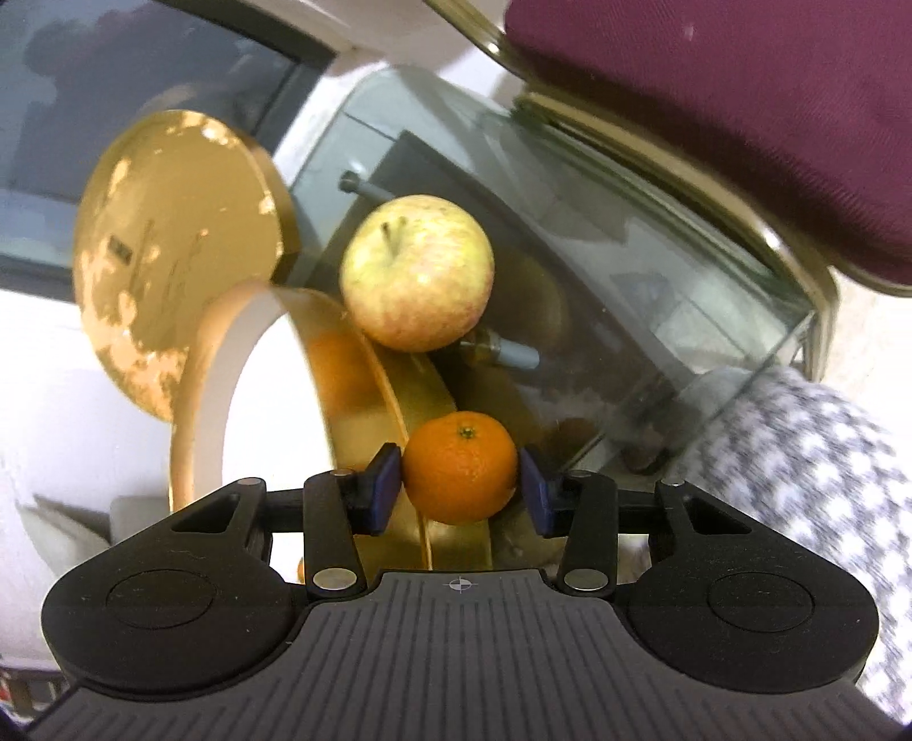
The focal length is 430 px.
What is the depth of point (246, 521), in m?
0.071
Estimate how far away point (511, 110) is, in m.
0.299
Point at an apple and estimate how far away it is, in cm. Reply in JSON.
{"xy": [416, 273], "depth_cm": 18.0}
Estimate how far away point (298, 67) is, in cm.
42.9
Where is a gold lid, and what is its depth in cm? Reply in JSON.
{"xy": [185, 209], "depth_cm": 34.1}
